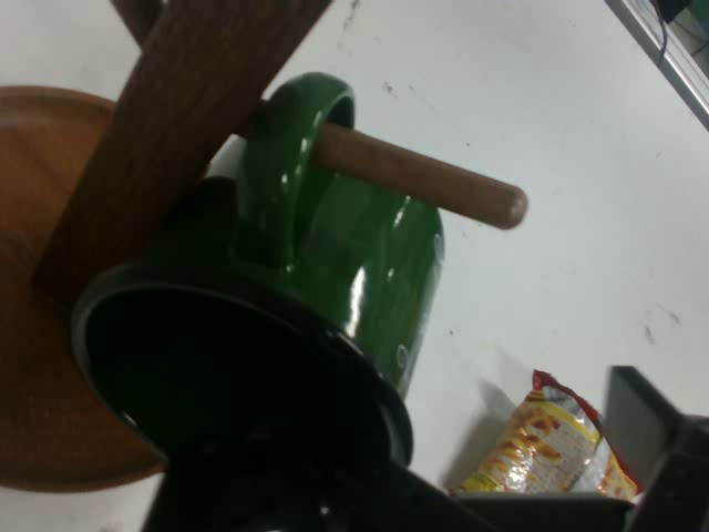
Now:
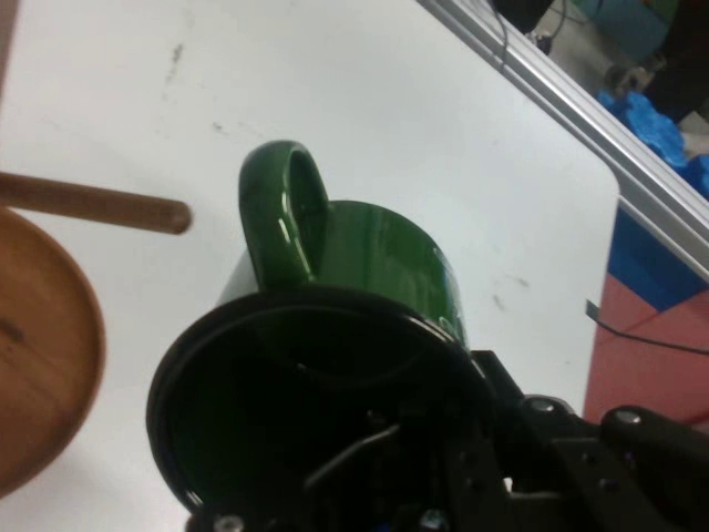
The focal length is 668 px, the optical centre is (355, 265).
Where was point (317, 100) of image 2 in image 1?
[488, 75]
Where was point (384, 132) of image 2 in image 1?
[551, 123]
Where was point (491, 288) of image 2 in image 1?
[643, 317]
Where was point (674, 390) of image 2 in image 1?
out of view
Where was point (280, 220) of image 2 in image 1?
moved
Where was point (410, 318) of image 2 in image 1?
moved
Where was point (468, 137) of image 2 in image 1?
[632, 144]
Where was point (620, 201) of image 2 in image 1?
out of view
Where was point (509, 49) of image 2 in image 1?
[666, 55]
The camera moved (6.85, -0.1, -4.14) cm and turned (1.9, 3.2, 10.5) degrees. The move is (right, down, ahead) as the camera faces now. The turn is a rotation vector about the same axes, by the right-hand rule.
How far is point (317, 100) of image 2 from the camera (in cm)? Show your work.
Same point in image 1: (488, 75)
Lens distortion: small
Without the rotation = (488, 75) rotated by (-1.9, -3.2, -10.5) degrees = (415, 83)
Parallax in x = 415 - 317 = 98 px
Pixels from centre = 415 - 355 = 60 px
Depth = (focal length * move right - pixels from centre * move ahead) / parallax = (668 * 6.85 - 60 * (-4.14)) / 98 = (4575.8 - (-248.4)) / 98 = 4824.2 / 98 = 49.2 cm
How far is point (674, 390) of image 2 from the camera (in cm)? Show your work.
Same point in image 1: out of view, so can't triangulate
Depth ≈ 113.9 cm
